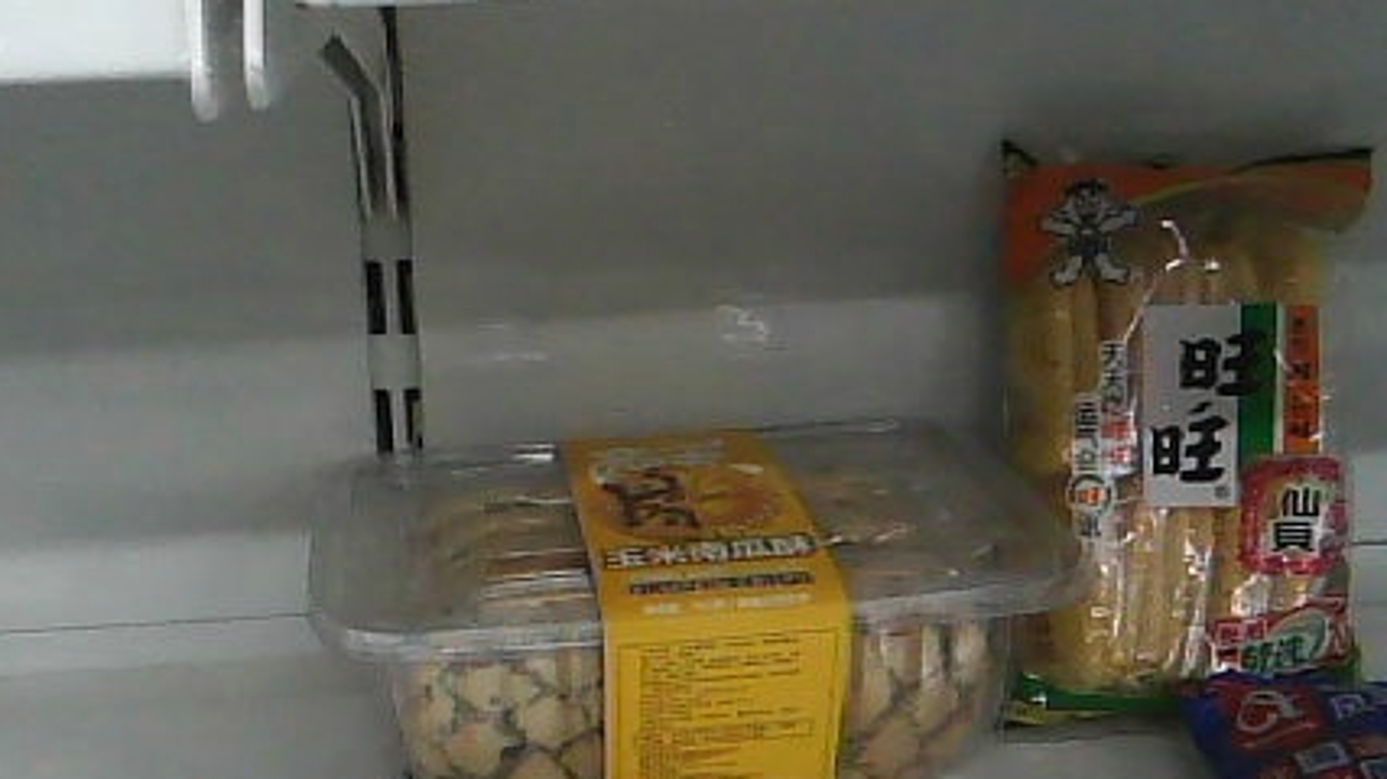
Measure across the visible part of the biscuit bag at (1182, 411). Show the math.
Physical size: about 18.3 cm
Opposite edges: (1178, 689), (1187, 166)
Apparent size = sqrt((1187 - 1178)^2 + (689 - 166)^2) = 523 px
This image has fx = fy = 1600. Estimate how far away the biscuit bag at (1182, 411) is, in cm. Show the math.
Distance = focal length * physical size / apparent size = 1600 * 18.3 / 523 = 56.0 cm
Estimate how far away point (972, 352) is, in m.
0.612
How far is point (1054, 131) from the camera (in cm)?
58.1
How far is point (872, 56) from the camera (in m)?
0.564
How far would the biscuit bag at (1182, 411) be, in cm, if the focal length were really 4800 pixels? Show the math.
Distance = focal length * physical size / apparent size = 4800 * 18.3 / 523 = 168.0 cm
